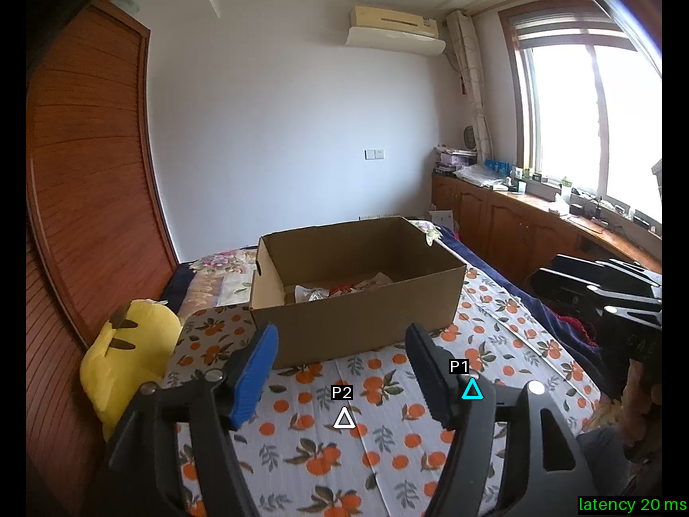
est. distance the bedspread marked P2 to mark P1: 24.6 cm.
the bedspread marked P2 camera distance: 25.8 cm.
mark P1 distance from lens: 6.7 cm.
